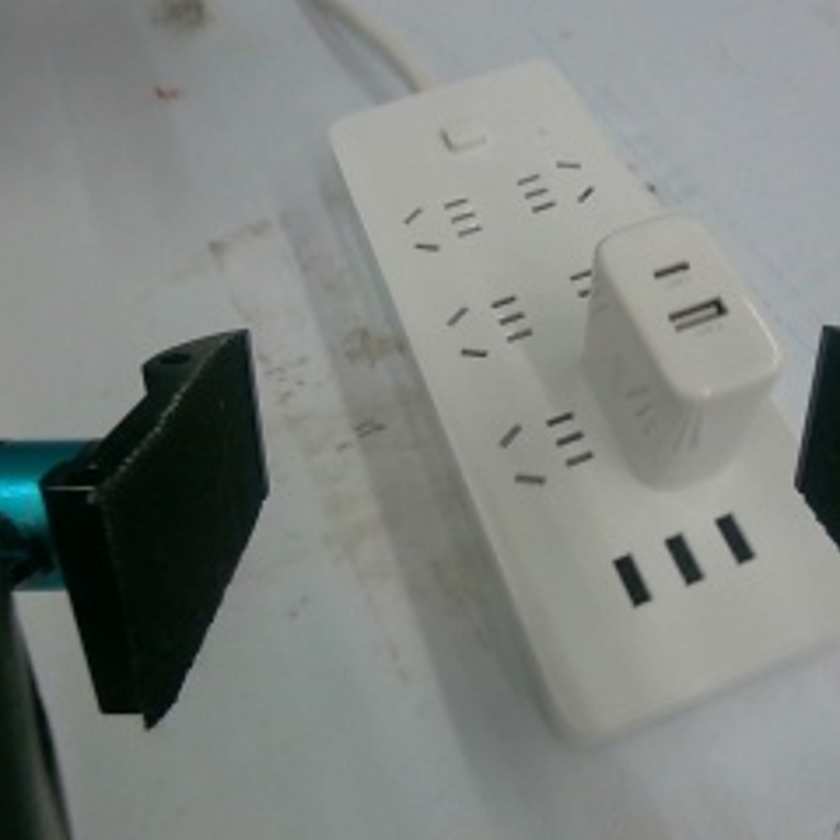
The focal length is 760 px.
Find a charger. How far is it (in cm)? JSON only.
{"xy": [677, 358], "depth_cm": 16.5}
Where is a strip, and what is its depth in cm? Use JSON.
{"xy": [572, 383], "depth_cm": 21.0}
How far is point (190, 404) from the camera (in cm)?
9.0
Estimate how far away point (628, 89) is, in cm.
30.6
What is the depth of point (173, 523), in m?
0.084
